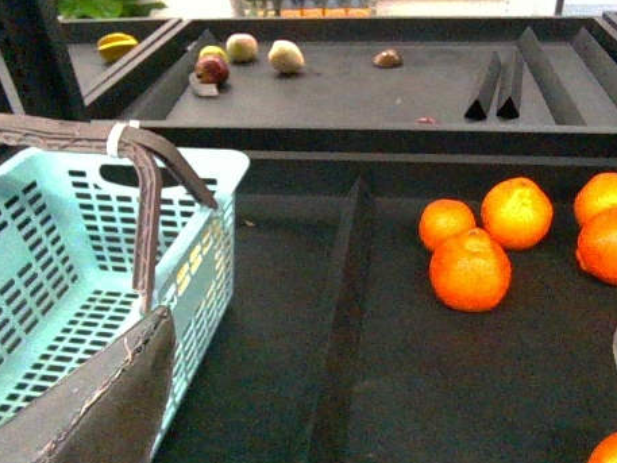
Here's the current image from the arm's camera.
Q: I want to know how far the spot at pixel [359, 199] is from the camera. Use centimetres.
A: about 77.7 centimetres
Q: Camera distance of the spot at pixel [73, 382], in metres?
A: about 0.080 metres
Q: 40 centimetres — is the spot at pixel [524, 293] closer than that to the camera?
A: nope
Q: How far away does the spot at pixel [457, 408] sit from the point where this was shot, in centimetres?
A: about 54.3 centimetres
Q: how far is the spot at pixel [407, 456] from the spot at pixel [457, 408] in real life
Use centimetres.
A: about 7.5 centimetres
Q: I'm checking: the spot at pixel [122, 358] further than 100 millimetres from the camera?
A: nope
